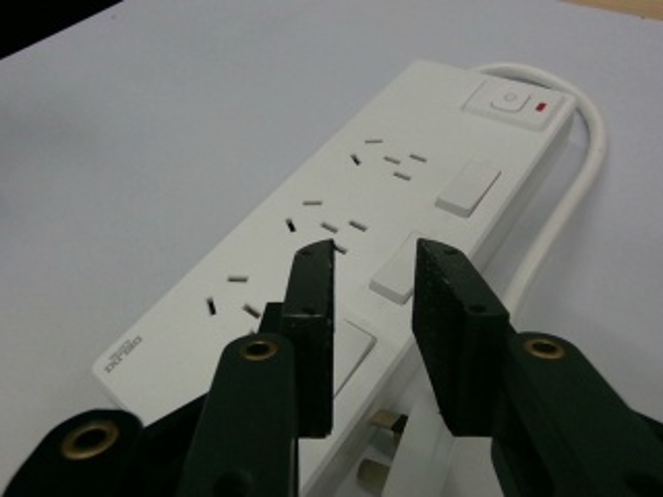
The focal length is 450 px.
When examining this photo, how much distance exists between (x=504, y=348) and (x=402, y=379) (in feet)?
0.252

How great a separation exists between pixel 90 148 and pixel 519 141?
24.7cm

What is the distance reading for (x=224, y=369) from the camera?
2.59 inches

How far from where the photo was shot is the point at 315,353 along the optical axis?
0.076 metres

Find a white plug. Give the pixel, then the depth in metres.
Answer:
[380, 452], 0.141 metres

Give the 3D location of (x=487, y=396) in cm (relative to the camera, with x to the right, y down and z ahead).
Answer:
(2.7, 2.5, 7.7)

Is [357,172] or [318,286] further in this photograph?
[357,172]

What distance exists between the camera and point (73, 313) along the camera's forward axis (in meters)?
0.199

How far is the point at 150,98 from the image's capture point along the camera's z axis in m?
0.307

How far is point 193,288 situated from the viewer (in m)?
0.166

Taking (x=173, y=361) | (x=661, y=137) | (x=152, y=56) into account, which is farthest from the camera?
(x=152, y=56)

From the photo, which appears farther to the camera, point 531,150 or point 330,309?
point 531,150

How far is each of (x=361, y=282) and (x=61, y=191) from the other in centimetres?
19.8

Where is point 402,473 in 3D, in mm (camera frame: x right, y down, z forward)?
(18, 56, 111)

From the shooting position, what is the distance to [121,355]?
153 millimetres

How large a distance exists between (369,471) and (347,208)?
94 millimetres

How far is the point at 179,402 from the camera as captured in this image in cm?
13.5

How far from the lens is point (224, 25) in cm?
36.1
